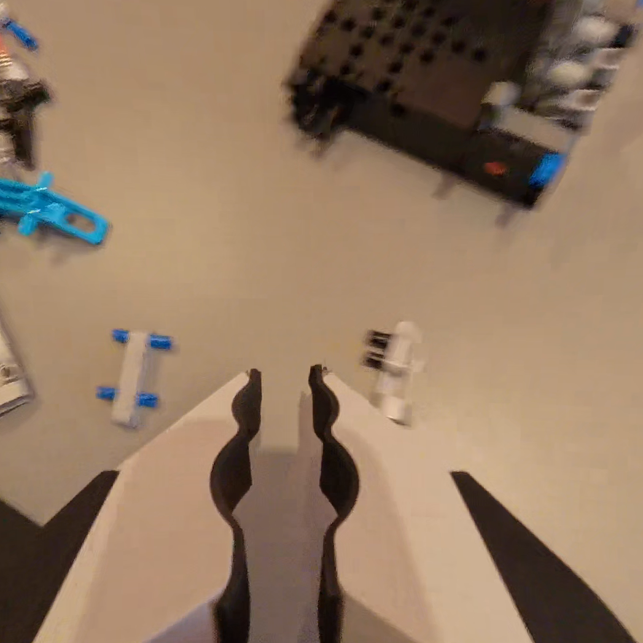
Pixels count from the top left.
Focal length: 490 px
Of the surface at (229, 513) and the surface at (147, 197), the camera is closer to the surface at (229, 513).
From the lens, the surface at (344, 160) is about 221 mm away.
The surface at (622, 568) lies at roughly 162 mm from the camera.
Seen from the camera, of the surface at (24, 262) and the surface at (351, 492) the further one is the surface at (24, 262).
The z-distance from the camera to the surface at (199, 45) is 244 mm.
